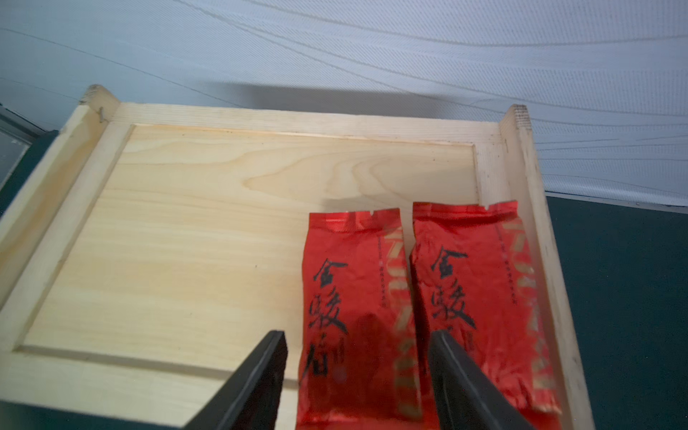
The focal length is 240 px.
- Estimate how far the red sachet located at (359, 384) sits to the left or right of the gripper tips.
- 3mm right
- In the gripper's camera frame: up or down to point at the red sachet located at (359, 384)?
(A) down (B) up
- A
